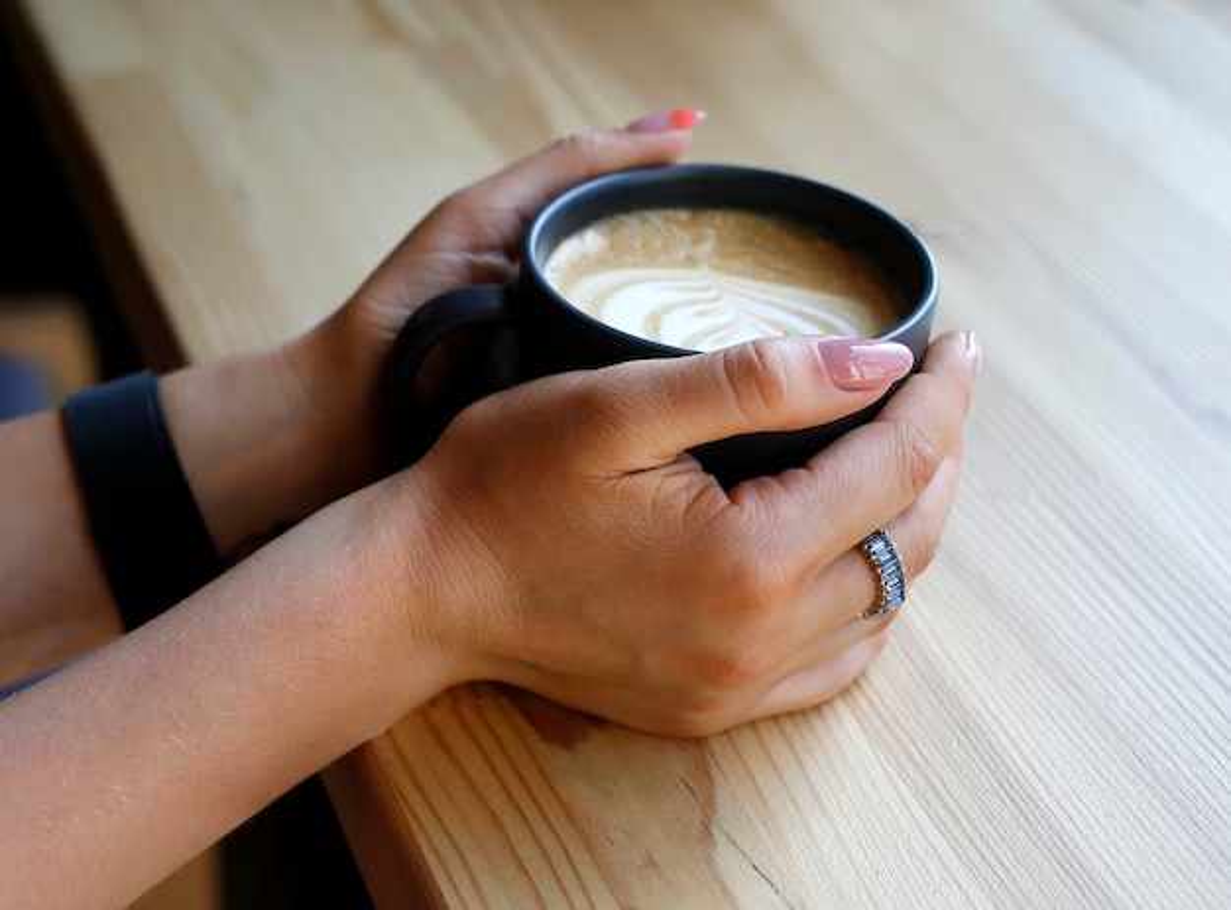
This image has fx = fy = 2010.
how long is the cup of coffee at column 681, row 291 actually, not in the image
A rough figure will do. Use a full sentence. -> In real life, the cup of coffee at column 681, row 291 is about 13 centimetres long.
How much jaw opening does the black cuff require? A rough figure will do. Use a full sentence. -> The width of the black cuff is 3 centimetres.
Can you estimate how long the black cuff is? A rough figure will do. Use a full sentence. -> At full length, the black cuff measures close to 6 centimetres.
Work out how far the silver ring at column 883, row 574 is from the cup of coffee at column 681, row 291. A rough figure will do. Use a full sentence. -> From the silver ring at column 883, row 574 to the cup of coffee at column 681, row 291 it is 9 centimetres.
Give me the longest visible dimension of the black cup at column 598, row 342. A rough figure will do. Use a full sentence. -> The estimate for the length of the black cup at column 598, row 342 is 13 centimetres.
